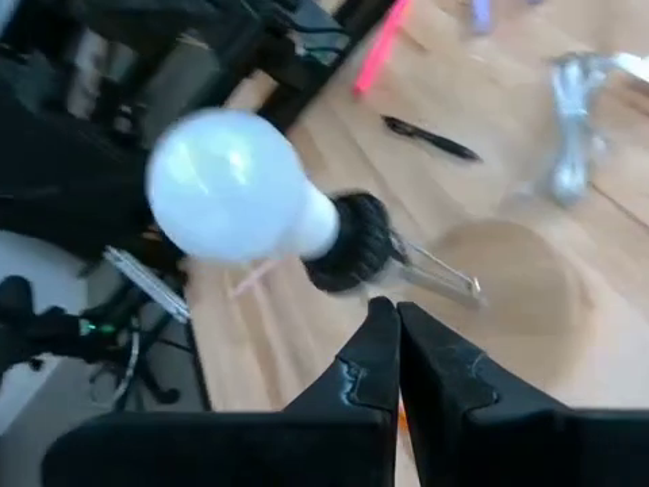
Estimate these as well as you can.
- For a two-finger grasp, how wide is the bulb @ (x=238, y=207)?
1) 3 centimetres 2) 11 centimetres 3) 2 centimetres 4) 6 centimetres
- 4
